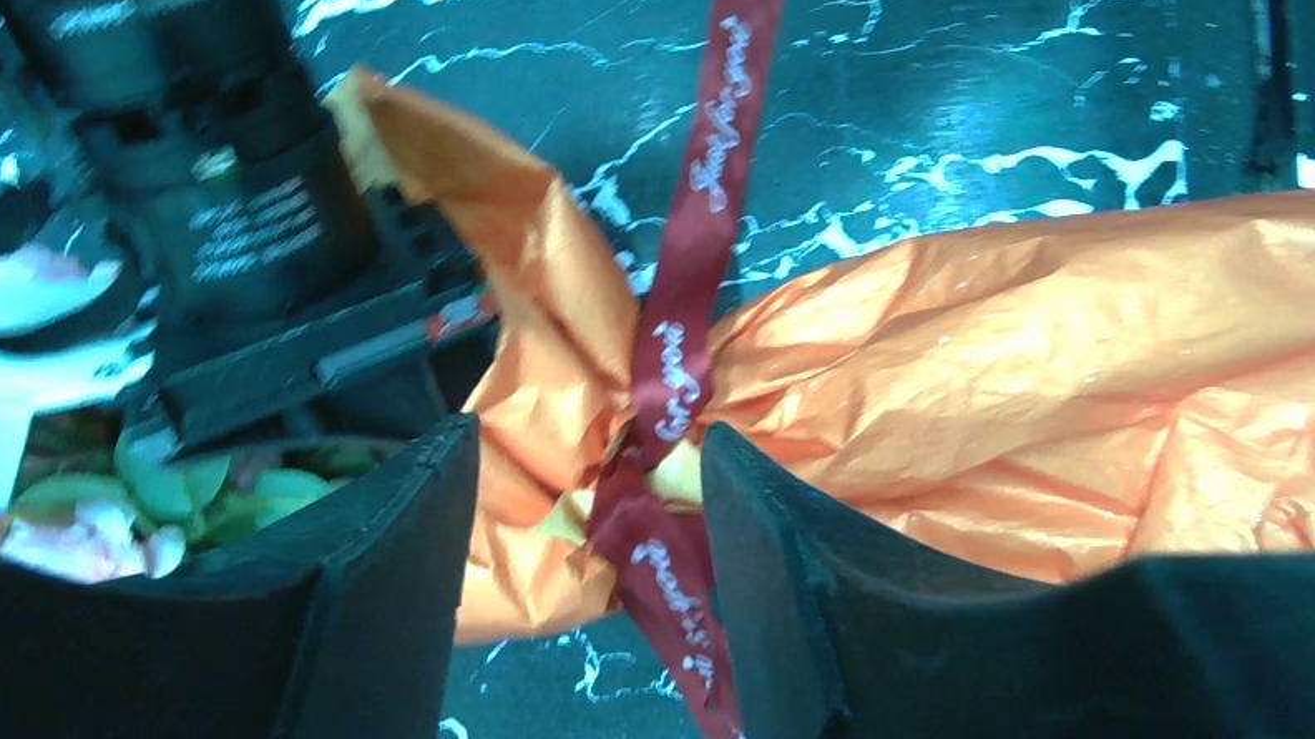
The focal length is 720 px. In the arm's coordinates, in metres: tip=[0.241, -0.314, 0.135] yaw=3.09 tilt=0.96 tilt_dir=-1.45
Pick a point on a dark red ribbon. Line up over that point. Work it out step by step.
Dark red ribbon: pixel (653, 540)
Spot straight below the gripper: (646, 419)
Offset right in the image ≈ 0.000 m
Offset up in the image ≈ -0.038 m
Image right, in the arm's axes = (cos(yaw), sin(yaw)) = (cos(3.09), sin(3.09)) = (-0.999, 0.052)
Image up, in the arm's axes = (-sin(yaw), cos(yaw)) = (-0.052, -0.999)
Move = offset right * image right + offset up * image up = 0.000 * (-0.999, 0.052) + (-0.038) * (-0.052, -0.999) = (0.002, 0.038) m
Goal = tip + move = (0.241, -0.314) + (0.002, 0.038) = (0.243, -0.276) m
Length of the move = sqrt(0.002^2 + 0.038^2) = 0.038 m
Lined up before moving (within 0.02 m)? 0.038 >= 0.02, so no
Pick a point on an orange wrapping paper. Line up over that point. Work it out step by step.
Orange wrapping paper: pixel (1028, 382)
Spot straight below the gripper: (646, 419)
Offset right in the image ≈ 0.100 m
Offset up in the image ≈ 0.011 m
Image right, in the arm's axes = (cos(yaw), sin(yaw)) = (cos(3.09), sin(3.09)) = (-0.999, 0.052)
Image up, in the arm's axes = (-sin(yaw), cos(yaw)) = (-0.052, -0.999)
Move = offset right * image right + offset up * image up = 0.100 * (-0.999, 0.052) + 0.011 * (-0.052, -0.999) = (-0.100, -0.006) m
Goal = tip + move = (0.241, -0.314) + (-0.100, -0.006) = (0.141, -0.320) m
Length of the move = sqrt((-0.100)^2 + (-0.006)^2) = 0.100 m
Lined up before moving (within 0.02 m)? 0.100 >= 0.02, so no
